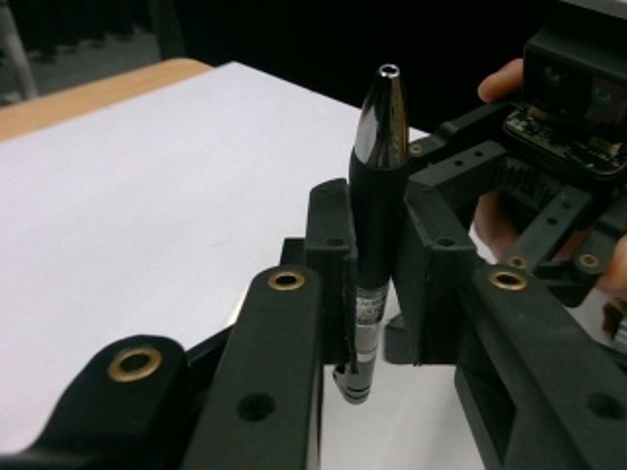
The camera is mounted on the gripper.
What's the straight distance from point column 269, row 235 over to the pen at column 375, row 214?
1: 49 millimetres
2: 108 millimetres
3: 512 millimetres
4: 235 millimetres
4
Where along the depth axis is the pen at column 375, row 214, counting from the camera?
1: 48 millimetres
2: 11 millimetres
3: 99 millimetres
4: 23 millimetres
3
If I drew a straight line from point column 46, row 349 to point column 142, row 326, how long would it be?
1: 33 millimetres
2: 49 millimetres
2
How much distance separates the camera from point column 12, row 373?
1: 75 millimetres
2: 132 millimetres
3: 232 millimetres
4: 43 millimetres
3
What's nearer the camera in this picture, point column 202, row 235 or point column 46, row 349?
1: point column 46, row 349
2: point column 202, row 235
1
